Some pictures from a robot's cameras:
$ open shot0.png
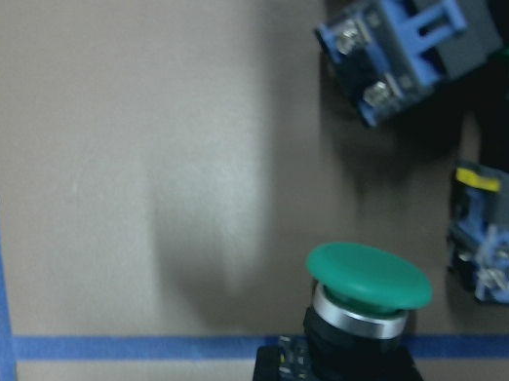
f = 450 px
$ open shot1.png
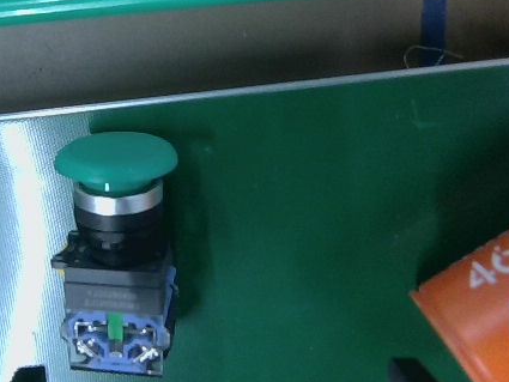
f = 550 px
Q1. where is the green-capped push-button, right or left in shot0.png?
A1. right

